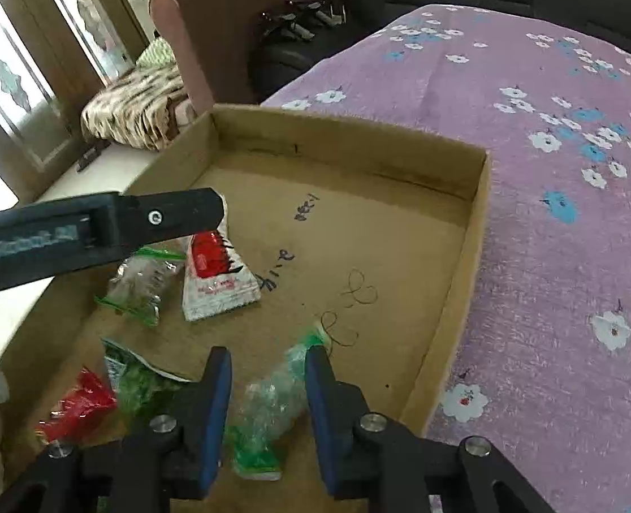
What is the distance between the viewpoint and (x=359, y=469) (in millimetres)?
66

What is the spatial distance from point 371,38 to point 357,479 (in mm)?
478

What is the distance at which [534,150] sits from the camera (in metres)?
0.214

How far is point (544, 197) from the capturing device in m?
0.188

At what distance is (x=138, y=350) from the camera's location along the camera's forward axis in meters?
0.168

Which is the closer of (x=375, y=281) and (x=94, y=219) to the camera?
(x=94, y=219)

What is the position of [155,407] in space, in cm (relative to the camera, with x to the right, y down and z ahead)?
(-6.0, 5.8, 11.3)

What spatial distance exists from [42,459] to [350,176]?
0.213 meters

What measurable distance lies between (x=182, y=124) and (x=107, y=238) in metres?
1.504

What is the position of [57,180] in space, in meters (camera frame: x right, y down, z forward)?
(-2.058, -0.647, 2.196)

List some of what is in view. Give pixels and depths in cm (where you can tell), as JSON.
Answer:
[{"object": "plain red pack", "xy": [81, 403], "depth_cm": 13.5}, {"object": "clear-green wrapper", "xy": [270, 411]}]

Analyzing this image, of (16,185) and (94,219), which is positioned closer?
(94,219)

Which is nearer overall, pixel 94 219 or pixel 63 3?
pixel 94 219

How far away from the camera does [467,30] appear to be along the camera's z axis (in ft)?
1.244

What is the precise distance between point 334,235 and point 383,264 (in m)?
0.033

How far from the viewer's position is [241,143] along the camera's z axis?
0.254m

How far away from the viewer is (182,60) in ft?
3.452

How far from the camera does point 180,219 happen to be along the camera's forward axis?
125 millimetres
